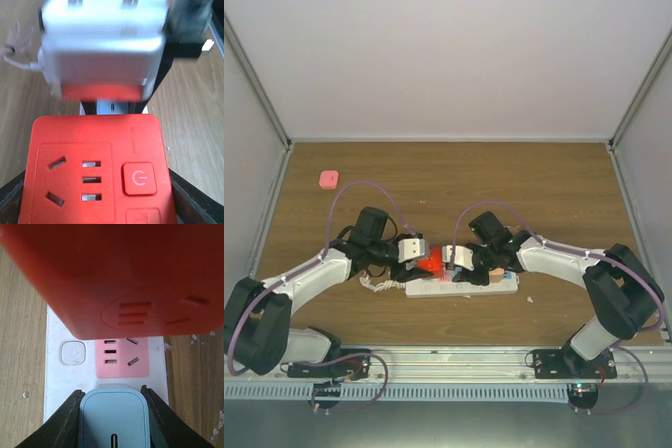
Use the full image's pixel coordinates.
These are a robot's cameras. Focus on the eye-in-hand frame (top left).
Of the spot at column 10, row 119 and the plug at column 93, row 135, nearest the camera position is the plug at column 93, row 135.
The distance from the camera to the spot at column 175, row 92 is 26.3 cm.
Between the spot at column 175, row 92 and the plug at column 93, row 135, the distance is 20.9 cm.
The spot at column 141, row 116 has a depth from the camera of 8.9 cm.
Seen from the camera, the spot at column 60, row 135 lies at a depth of 8.0 cm.
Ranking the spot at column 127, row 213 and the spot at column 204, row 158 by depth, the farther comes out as the spot at column 204, row 158.
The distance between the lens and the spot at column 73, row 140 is 7.9 cm.
